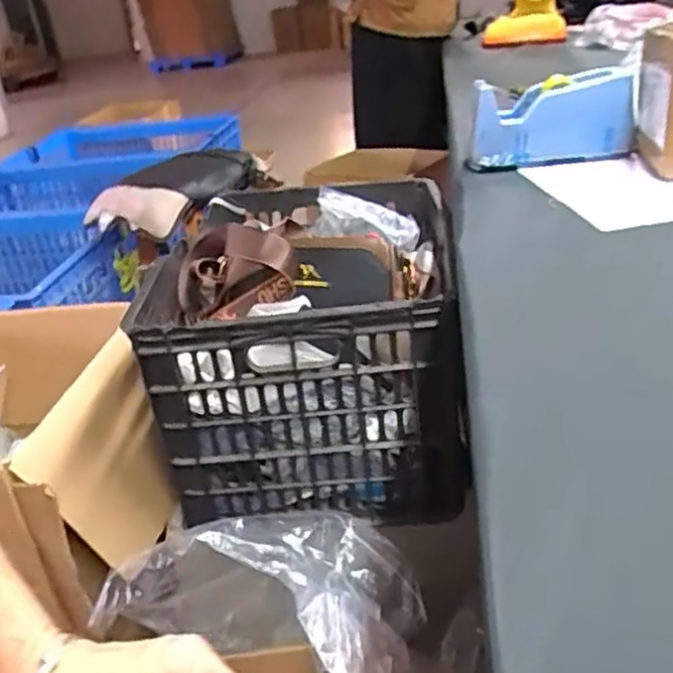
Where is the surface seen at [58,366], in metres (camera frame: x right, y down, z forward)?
(-0.439, 0.048, 1.122)

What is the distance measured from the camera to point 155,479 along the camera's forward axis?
34.02 inches

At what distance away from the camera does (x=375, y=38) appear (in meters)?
1.871

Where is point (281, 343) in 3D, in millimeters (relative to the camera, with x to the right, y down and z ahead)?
(-56, 8, 718)

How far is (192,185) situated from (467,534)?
99.9 cm

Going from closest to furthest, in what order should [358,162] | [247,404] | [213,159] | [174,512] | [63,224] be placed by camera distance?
[247,404] → [174,512] → [213,159] → [63,224] → [358,162]

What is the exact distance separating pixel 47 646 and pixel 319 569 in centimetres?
43.7

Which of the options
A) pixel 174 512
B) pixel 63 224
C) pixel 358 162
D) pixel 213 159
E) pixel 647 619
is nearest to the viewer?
pixel 647 619

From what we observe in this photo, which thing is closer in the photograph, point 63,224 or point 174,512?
point 174,512

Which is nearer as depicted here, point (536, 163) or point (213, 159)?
point (536, 163)

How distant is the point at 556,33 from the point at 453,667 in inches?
61.35

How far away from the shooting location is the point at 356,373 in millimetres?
736

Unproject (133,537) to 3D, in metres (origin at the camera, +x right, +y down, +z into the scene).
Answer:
(-0.248, 0.246, 0.870)

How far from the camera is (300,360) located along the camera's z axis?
2.398 ft

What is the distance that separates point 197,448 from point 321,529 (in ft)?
0.529

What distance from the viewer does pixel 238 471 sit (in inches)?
31.34

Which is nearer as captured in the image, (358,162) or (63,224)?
(63,224)

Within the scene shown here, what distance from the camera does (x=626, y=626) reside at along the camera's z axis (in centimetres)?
63.4

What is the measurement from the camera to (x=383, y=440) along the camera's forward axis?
776 mm

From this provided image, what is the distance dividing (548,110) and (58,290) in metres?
1.087

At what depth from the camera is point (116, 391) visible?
0.851 m

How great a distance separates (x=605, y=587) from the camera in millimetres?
650

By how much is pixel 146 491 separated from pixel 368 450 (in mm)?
289
